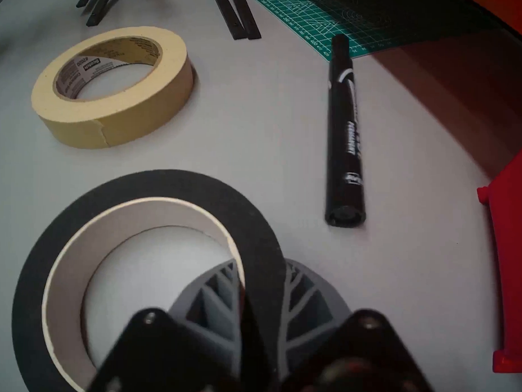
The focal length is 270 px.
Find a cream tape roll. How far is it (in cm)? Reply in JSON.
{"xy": [118, 118], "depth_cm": 15.7}
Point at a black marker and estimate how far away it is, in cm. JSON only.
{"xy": [344, 183], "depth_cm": 13.0}
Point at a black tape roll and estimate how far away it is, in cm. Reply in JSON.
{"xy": [254, 239], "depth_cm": 11.2}
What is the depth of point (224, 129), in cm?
17.6
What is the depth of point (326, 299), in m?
0.085
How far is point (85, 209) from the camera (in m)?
0.120
